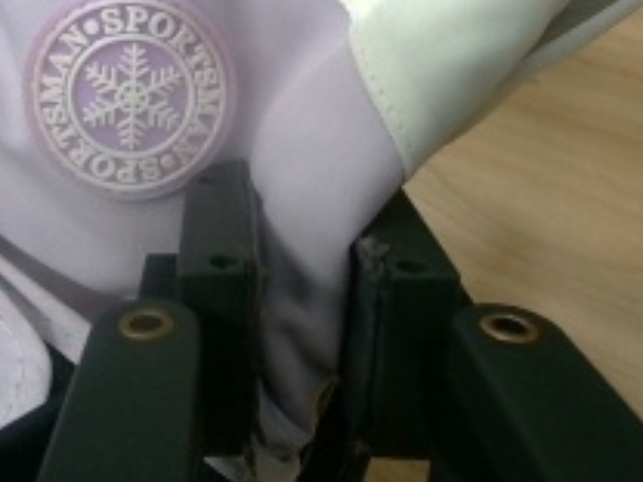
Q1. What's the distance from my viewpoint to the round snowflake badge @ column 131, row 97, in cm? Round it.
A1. 9

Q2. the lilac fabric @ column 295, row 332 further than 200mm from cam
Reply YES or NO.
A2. NO

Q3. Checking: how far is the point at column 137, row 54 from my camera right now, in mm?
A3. 85

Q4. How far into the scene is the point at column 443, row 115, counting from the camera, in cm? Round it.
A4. 9

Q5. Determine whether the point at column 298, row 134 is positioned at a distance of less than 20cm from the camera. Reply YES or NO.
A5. YES

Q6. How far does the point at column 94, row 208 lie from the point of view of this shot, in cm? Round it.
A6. 9

